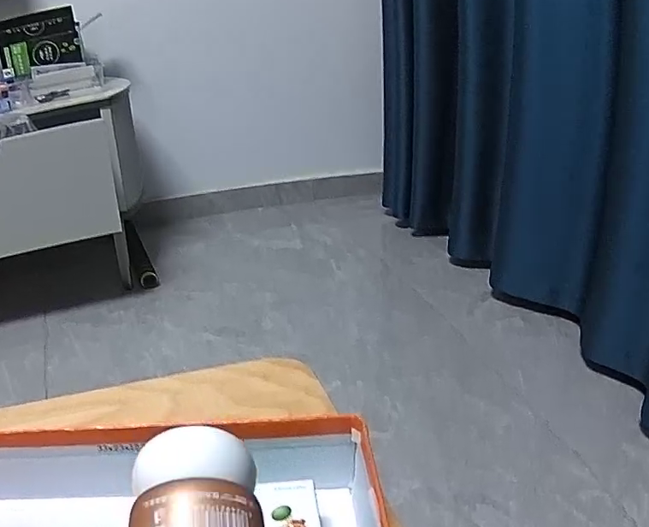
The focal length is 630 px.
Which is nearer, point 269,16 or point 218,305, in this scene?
point 218,305

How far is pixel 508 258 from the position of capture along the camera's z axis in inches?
50.45

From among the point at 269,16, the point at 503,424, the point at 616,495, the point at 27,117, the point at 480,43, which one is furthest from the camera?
the point at 269,16

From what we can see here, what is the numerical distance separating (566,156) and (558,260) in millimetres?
213

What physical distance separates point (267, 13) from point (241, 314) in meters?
0.807

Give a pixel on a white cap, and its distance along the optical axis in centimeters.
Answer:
[195, 457], 12.8 centimeters

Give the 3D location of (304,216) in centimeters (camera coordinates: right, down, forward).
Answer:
(-5.0, -12.6, 172.1)

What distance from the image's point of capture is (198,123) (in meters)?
1.623

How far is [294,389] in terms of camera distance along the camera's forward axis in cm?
40.1

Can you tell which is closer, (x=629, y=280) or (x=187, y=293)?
(x=629, y=280)

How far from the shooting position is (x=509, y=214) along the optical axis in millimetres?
1253

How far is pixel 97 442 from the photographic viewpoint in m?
0.290

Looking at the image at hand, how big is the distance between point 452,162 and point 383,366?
65.4 cm

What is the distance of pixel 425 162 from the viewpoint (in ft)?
5.010

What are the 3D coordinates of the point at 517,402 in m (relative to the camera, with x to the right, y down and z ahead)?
(0.328, 0.215, 1.014)

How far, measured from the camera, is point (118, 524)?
0.283 meters

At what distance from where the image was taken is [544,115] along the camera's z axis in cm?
113.1

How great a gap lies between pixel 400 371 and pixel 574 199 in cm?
48.2
